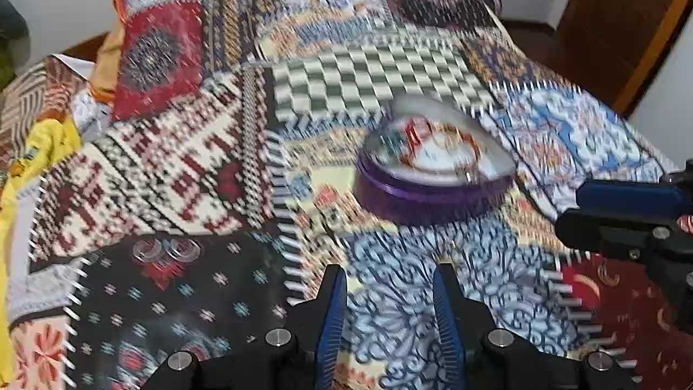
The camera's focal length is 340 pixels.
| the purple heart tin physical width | 9 cm |
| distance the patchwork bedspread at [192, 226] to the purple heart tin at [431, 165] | 16 cm |
